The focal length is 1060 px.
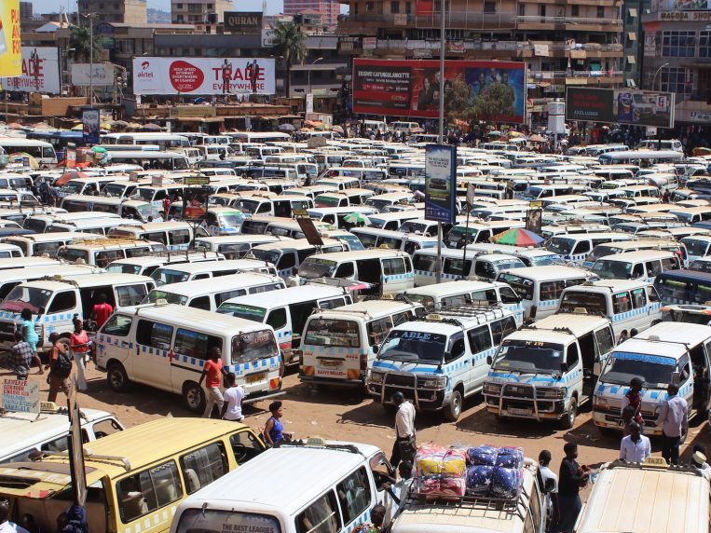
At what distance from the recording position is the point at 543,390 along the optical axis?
16391 mm

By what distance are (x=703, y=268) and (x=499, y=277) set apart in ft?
19.6

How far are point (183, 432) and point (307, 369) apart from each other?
24.3 feet

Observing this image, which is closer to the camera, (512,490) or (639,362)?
(512,490)

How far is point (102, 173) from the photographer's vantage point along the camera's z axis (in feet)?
142

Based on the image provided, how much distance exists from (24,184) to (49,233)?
14291 millimetres

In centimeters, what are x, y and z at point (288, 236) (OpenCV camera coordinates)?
(-188, -85, 2985)

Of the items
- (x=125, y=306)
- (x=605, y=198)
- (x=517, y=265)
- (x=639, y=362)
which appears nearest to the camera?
(x=639, y=362)

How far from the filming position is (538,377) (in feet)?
54.5

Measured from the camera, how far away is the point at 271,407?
45.3 ft

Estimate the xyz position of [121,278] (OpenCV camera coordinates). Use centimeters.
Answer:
(-467, 23, 2135)

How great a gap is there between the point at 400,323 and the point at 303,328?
6.58 ft

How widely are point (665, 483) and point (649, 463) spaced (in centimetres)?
90

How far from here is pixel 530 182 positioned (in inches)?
1766

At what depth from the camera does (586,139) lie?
257 ft

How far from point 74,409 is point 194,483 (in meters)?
2.15

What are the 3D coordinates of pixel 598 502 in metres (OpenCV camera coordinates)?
(1.99, 1.94, 8.57)

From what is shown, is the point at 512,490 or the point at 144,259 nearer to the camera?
the point at 512,490

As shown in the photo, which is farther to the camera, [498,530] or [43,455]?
[43,455]

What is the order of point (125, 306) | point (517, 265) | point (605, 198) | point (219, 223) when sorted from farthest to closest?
point (605, 198), point (219, 223), point (517, 265), point (125, 306)

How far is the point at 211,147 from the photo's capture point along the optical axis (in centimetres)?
5892

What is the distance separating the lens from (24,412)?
12290 mm

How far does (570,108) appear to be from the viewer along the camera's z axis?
3009 inches
